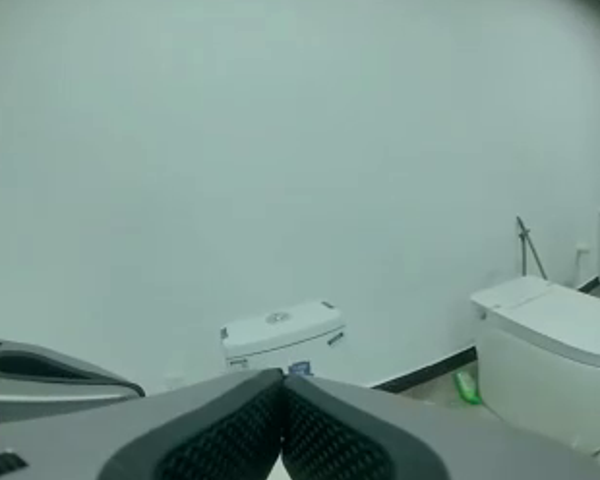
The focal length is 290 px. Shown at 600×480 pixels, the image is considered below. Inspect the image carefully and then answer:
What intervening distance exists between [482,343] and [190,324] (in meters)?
1.165

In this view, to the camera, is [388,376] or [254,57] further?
[388,376]

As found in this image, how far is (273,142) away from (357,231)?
0.486 meters

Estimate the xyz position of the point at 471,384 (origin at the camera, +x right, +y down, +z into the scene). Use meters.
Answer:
(0.808, 0.681, 1.201)

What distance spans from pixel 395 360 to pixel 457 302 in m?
0.423

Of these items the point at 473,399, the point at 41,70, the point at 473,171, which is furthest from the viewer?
the point at 473,171

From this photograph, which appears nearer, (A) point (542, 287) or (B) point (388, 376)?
(A) point (542, 287)

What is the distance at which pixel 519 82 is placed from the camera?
135.9cm

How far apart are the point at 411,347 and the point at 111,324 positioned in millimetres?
1306

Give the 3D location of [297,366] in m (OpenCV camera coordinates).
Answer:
(-0.006, 0.333, 0.735)

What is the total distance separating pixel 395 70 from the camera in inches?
46.09

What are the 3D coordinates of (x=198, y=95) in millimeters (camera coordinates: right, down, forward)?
(-378, -539, 989)

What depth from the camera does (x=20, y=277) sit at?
0.878 metres

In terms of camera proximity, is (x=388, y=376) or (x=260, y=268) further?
(x=388, y=376)

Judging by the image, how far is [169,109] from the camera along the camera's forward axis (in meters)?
0.968

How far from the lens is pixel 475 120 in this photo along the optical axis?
1293 millimetres

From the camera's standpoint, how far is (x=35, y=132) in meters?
0.845

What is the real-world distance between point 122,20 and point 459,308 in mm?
1987

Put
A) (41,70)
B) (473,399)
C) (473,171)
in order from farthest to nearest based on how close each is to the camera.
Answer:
1. (473,171)
2. (473,399)
3. (41,70)

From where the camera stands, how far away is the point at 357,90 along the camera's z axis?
1.135 metres

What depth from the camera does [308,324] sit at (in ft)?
2.491

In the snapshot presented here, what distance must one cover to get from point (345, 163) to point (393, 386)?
1.060m

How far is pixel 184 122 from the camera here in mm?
987
